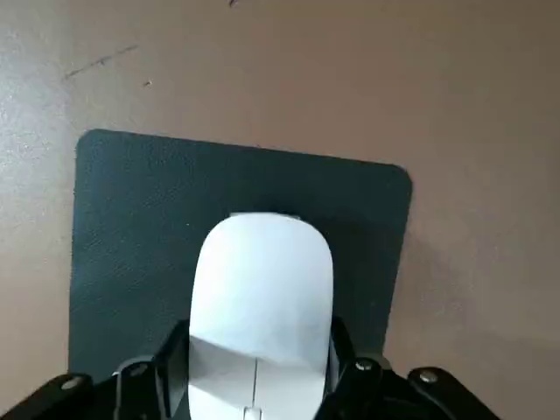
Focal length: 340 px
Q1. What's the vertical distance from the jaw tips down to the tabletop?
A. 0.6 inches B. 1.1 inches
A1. A.

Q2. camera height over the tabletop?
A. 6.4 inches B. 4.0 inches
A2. A.

